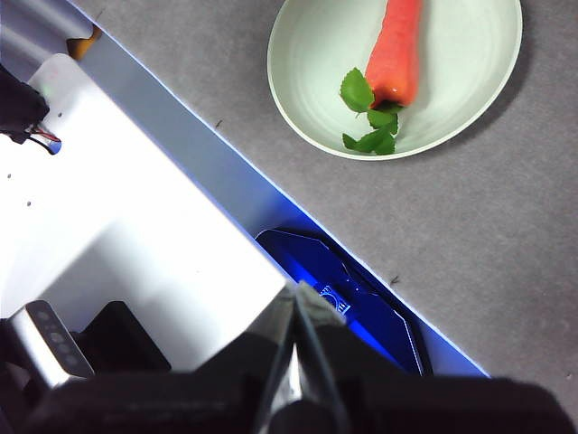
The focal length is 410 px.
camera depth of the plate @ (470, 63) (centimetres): 32.3
